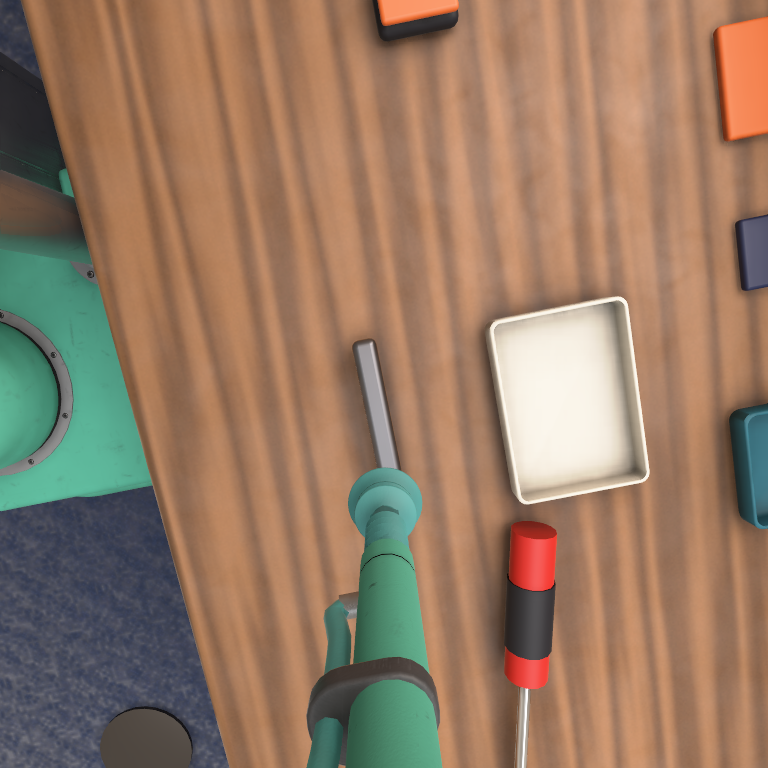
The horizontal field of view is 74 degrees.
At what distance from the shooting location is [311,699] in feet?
0.348

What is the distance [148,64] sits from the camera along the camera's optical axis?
35.7cm

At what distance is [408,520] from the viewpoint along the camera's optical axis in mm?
211

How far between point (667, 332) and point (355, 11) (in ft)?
1.061

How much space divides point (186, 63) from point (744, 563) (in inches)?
22.48

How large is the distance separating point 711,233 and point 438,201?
0.668 feet

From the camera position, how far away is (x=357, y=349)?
1.196 ft

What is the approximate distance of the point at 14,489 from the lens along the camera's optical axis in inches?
20.79

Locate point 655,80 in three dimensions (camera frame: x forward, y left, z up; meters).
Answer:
(0.361, -0.193, 0.216)

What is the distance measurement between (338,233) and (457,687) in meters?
0.380

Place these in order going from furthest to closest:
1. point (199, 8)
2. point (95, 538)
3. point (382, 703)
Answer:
point (95, 538) → point (199, 8) → point (382, 703)

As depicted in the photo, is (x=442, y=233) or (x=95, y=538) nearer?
(x=442, y=233)

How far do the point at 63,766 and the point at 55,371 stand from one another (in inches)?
50.18

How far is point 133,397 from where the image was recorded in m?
0.390

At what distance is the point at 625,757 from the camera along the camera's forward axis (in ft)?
1.428

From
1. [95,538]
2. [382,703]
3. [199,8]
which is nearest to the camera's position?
[382,703]

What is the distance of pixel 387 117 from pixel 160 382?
25.7 centimetres

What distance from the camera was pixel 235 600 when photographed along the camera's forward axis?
0.412m

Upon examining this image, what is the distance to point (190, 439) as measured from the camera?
394 mm

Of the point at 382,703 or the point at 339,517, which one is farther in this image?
the point at 339,517

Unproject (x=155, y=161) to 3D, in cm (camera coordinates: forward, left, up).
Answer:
(36.6, 16.4, 16.0)

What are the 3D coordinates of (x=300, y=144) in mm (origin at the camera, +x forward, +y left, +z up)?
(365, 60, 172)

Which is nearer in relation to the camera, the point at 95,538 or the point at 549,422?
the point at 549,422
